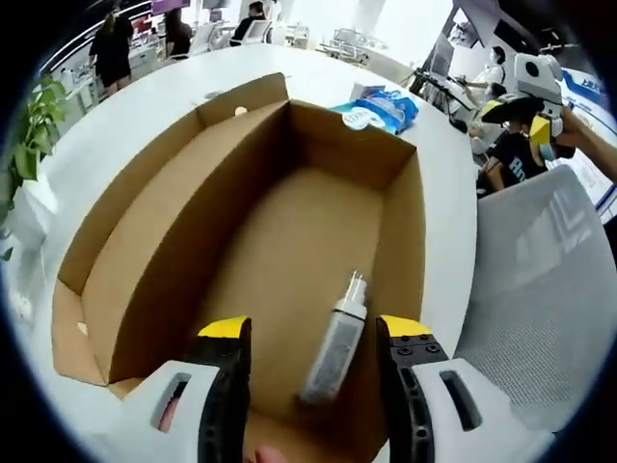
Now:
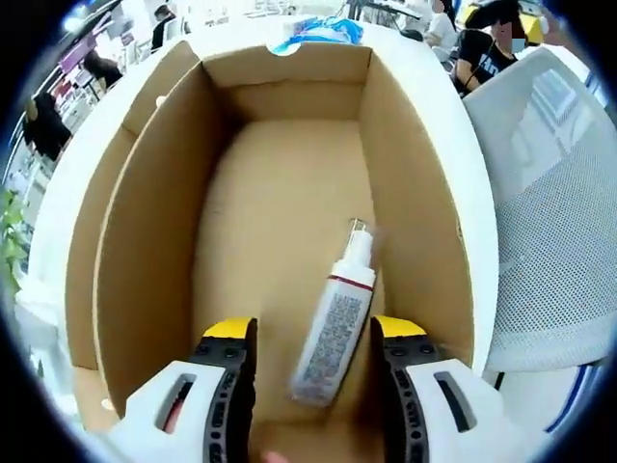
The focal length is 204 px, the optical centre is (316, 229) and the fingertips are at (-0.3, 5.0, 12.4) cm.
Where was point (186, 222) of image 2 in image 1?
[222, 231]
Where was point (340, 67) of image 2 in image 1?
[387, 151]
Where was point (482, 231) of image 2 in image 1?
[449, 318]
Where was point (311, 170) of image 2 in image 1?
[337, 221]
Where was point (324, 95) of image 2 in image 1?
[366, 166]
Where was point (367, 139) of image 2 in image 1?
[386, 213]
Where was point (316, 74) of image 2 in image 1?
[366, 149]
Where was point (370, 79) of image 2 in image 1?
[405, 171]
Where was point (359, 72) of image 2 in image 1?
[398, 161]
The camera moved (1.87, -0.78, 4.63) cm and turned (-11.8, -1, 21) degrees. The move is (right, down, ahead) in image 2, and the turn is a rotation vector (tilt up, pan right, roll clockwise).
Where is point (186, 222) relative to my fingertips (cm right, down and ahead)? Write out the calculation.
In image 1: (222, 231)
Lens distortion: too large to triangulate
Depth by eye ≈ 13.6 cm
Right of the camera ≈ -10.2 cm
Down from the camera ≈ -0.6 cm
From the fingertips = (right, down, depth) - fingertips = (-10.2, -0.6, 13.6) - (-0.3, 5.0, 12.4) = (-9.9, -5.6, 1.2) cm
Between the fingers? no
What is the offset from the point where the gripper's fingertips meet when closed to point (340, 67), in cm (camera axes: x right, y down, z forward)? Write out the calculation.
In image 1: (387, 151)
Lens distortion: large, but it mostly cancels out here
Without the rotation = (387, 151) rotated by (11.8, 1, -21) degrees = (355, 73)
Disparity in x = 355 - 340 = 15 px
Pixels from centre = 355 - 316 = 39 px
Depth = (focal length * move right - pixels from centre * move ahead) / disparity = (204 * 1.87 - 39 * 4.63) / 15 = (381.48 - 180.57) / 15 = 200.91 / 15 = 13.4 cm
Right of the camera ≈ 2.1 cm
Down from the camera ≈ -14.1 cm
From the fingertips = (right, down, depth) - fingertips = (2.1, -14.1, 13.4) - (-0.3, 5.0, 12.4) = (2.4, -19.1, 1.0) cm
Between the fingers? no
